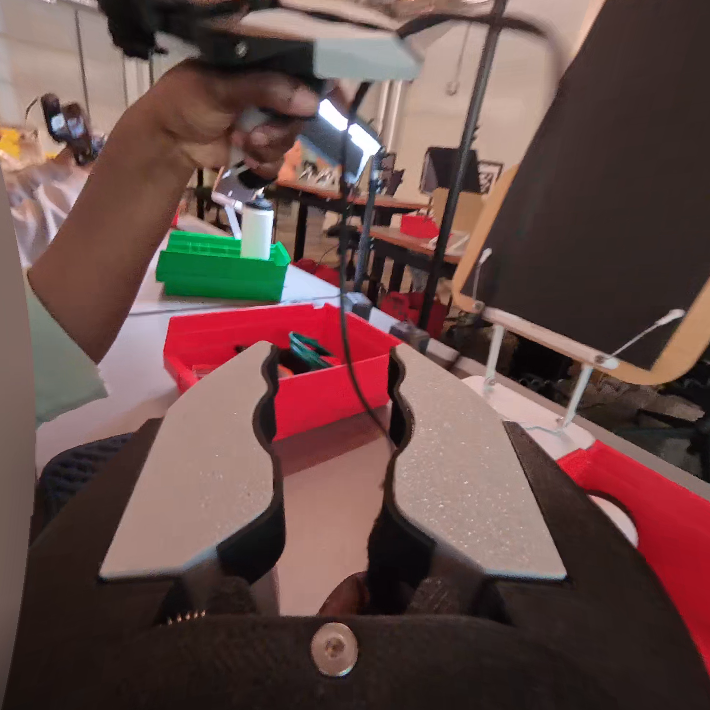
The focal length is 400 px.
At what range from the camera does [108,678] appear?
4.4 cm

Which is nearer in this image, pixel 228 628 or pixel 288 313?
pixel 228 628

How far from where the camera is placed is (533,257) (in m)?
0.601

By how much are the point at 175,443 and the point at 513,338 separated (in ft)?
10.176

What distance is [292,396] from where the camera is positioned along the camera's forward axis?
0.473 metres

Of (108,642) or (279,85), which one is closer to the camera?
(108,642)

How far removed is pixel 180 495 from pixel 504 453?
0.066 meters

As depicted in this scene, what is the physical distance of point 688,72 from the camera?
0.510 m

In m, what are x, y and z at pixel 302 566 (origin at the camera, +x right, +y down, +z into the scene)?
(-0.048, 0.192, 0.354)

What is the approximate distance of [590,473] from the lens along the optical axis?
452mm

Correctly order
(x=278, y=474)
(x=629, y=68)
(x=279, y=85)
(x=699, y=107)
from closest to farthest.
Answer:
(x=278, y=474) → (x=279, y=85) → (x=699, y=107) → (x=629, y=68)

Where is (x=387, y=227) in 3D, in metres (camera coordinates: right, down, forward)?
(0.208, -0.844, 2.723)

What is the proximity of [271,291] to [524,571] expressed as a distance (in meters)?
0.944

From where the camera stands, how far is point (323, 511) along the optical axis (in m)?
0.415

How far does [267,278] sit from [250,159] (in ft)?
2.219

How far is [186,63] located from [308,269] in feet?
10.173

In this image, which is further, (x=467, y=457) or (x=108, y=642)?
(x=467, y=457)

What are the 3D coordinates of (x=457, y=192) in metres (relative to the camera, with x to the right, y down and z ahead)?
(0.427, -0.684, 1.749)

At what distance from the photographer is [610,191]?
1.786ft

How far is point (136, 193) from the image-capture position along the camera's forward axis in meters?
0.281

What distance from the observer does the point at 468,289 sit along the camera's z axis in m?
0.672

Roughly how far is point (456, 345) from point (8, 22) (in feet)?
21.713

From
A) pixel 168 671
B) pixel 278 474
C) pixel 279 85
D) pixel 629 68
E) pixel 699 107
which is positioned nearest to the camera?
pixel 168 671
